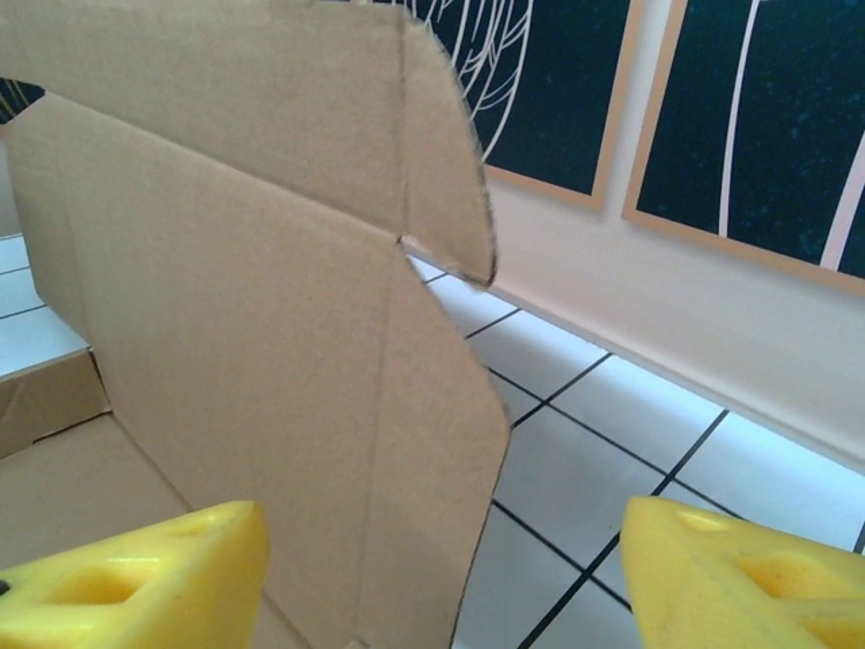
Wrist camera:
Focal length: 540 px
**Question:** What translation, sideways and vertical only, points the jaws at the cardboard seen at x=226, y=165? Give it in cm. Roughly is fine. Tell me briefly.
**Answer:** Move 7 cm left and 4 cm up.

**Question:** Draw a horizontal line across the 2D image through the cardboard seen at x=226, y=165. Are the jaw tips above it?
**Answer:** No.

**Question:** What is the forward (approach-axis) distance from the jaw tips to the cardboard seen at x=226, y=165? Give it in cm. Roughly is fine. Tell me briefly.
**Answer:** 11 cm or so.

